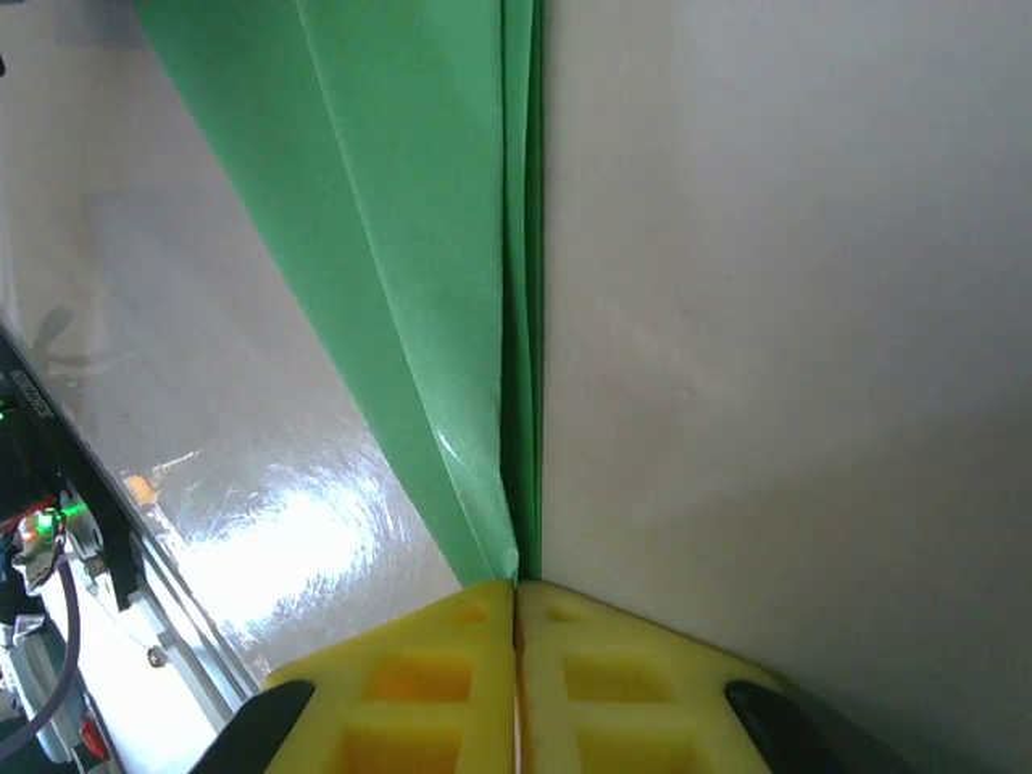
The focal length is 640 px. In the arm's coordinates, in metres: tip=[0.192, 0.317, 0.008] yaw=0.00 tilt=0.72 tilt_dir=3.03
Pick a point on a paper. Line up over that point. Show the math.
Paper: at (405, 242)
Going straight down, the gripper lands at: (521, 613)
Offset right in the picture ≈ -0.015 m
Offset up in the picture ≈ 0.054 m
Picture right, in the arm's axes = (cos(yaw), sin(yaw)) = (cos(0.00), sin(0.00)) = (1.000, 0.000)
Picture up, in the arm's axes = (-sin(yaw), cos(yaw)) = (0.000, 1.000)
Move = offset right × picture right + offset up × picture up = -0.015 × (1.000, 0.000) + 0.054 × (0.000, 1.000) = (-0.015, 0.054) m
Target = tip + move = (0.192, 0.317) + (-0.015, 0.054) = (0.177, 0.371) m
Length of the move = √((-0.015)² + 0.054²) = 0.056 m
Already lined up (within 0.02 m)? 0.056 ≥ 0.02, so no
